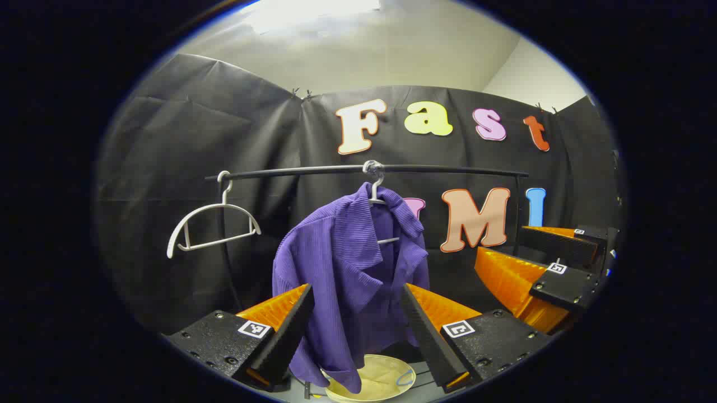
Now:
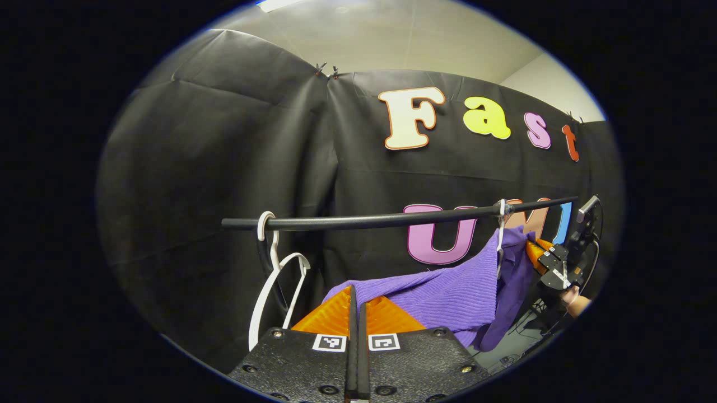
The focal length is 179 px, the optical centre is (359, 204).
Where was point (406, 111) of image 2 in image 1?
[355, 122]
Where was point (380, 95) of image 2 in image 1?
[336, 111]
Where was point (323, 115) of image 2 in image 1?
[293, 130]
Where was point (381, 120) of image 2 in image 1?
[336, 131]
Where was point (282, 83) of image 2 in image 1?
[261, 106]
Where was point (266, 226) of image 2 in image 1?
[220, 178]
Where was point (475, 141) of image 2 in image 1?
[416, 140]
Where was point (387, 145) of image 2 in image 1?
[339, 151]
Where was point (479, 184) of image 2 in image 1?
[418, 177]
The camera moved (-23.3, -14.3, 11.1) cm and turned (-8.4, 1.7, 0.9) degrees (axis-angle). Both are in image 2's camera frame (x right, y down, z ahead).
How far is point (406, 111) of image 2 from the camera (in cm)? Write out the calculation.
In image 1: (355, 122)
Lens distortion: too large to triangulate
Depth by eye ≈ 59.8 cm
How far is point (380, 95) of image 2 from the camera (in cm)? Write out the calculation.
In image 1: (336, 111)
Lens distortion: too large to triangulate
Depth by eye ≈ 61.8 cm
